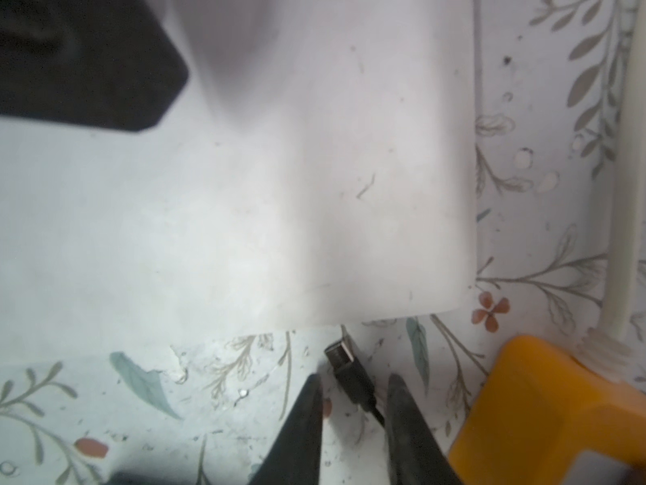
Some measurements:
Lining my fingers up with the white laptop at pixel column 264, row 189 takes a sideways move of 3 centimetres left.
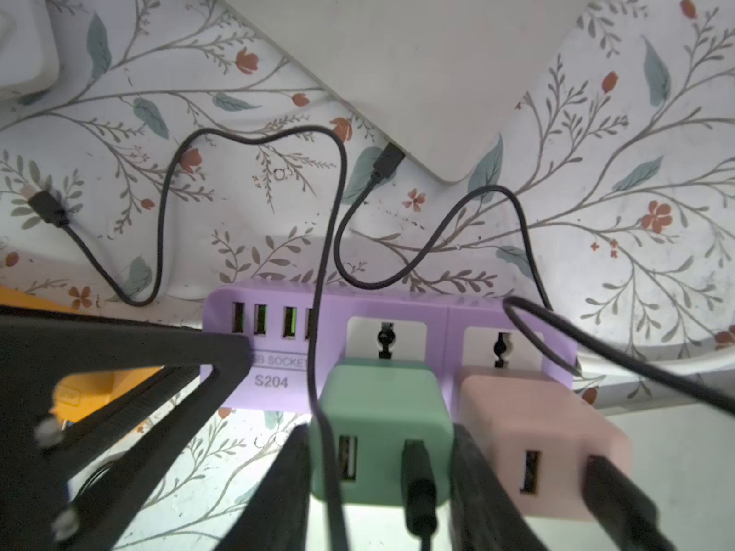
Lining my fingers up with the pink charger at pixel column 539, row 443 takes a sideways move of 5 centimetres right.
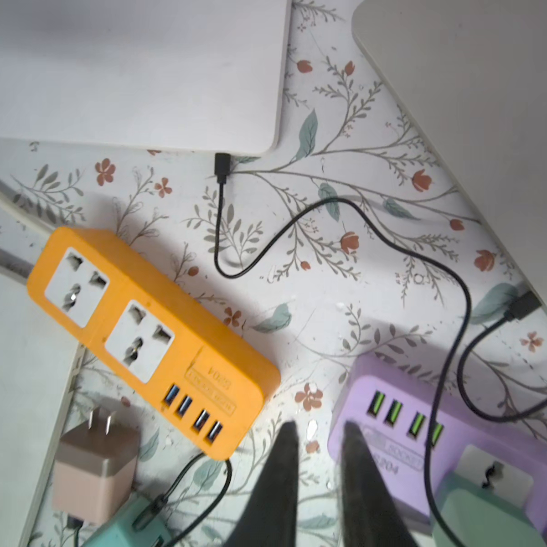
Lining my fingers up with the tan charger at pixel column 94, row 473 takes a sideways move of 14 centimetres left.
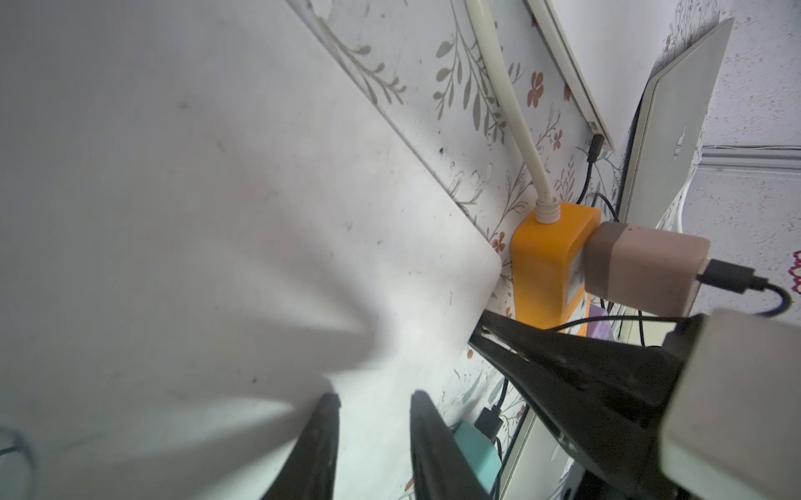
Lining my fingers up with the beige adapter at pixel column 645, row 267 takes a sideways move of 14 centimetres right.
